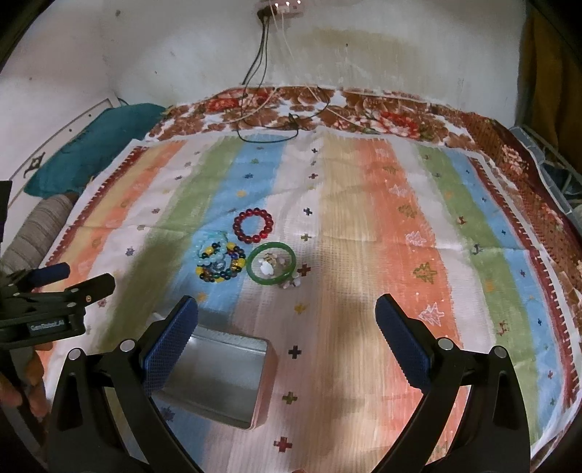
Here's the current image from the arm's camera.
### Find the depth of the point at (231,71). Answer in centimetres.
73.5

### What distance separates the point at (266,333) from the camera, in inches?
10.1

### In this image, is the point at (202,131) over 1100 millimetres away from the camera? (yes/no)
No

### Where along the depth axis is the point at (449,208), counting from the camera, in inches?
15.5

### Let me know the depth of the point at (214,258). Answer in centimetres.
33.7

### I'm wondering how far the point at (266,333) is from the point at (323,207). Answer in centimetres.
23.8

